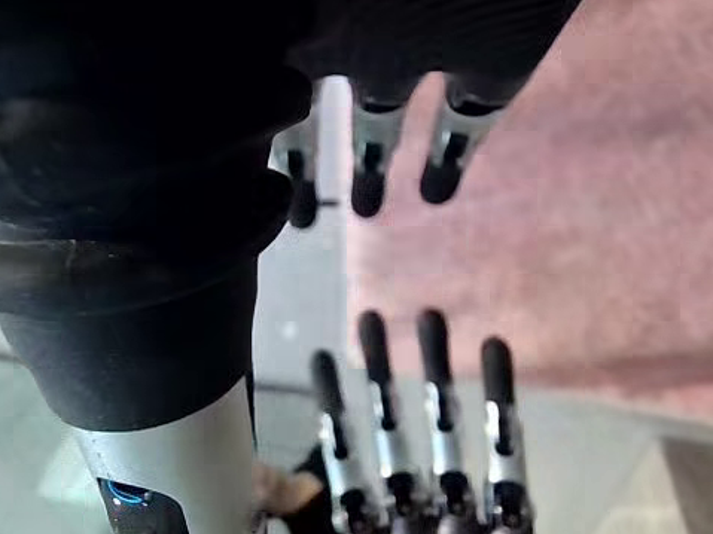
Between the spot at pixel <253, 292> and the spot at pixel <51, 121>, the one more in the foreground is the spot at pixel <51, 121>.
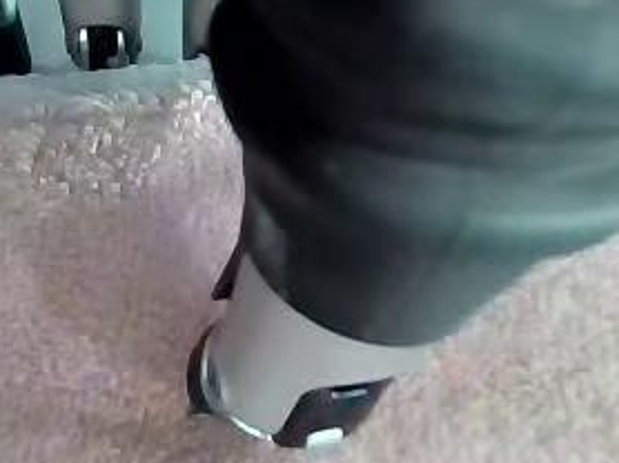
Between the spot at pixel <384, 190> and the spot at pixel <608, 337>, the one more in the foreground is the spot at pixel <384, 190>.
